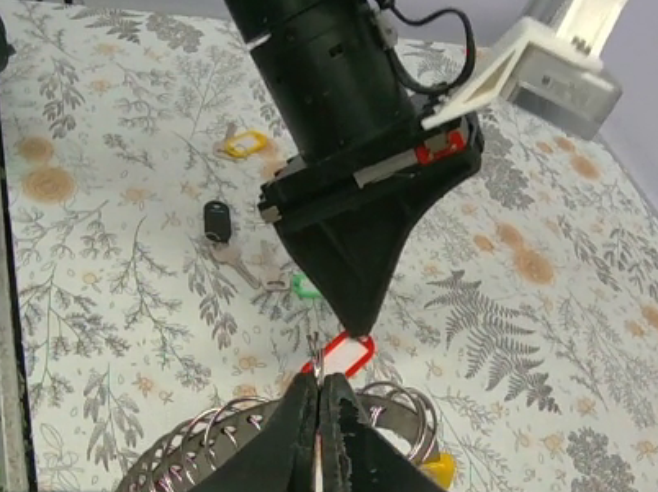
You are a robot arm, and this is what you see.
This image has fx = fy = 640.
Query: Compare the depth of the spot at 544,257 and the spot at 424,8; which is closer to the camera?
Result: spot at 544,257
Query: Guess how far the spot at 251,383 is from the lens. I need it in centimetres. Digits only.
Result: 45.3
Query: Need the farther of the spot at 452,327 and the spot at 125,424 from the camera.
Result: spot at 452,327
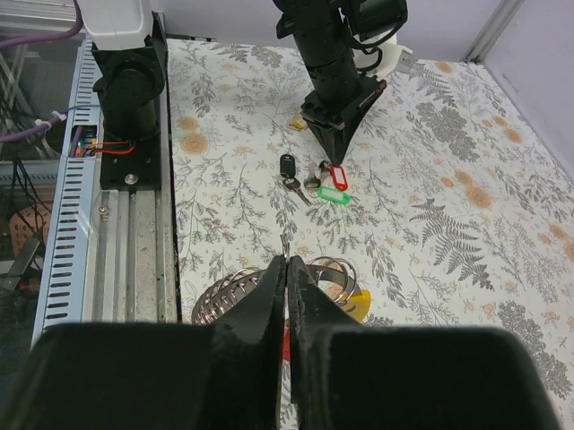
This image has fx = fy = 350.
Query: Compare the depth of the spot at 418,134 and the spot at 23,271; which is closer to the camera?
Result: spot at 23,271
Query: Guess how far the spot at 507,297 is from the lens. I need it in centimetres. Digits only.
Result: 46.8
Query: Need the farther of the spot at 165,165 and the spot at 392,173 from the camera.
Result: spot at 392,173
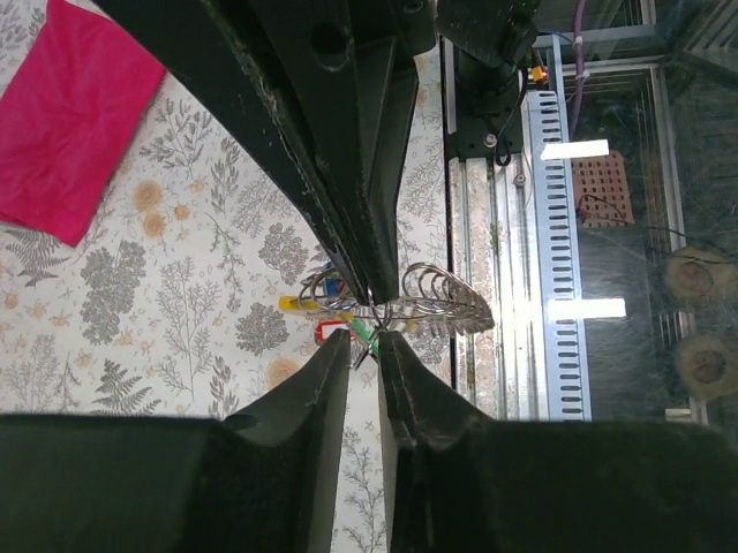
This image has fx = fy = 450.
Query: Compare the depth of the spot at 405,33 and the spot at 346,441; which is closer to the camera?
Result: spot at 405,33
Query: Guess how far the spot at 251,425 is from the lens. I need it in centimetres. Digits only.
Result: 7.0
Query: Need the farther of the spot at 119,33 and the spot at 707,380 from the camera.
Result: spot at 119,33
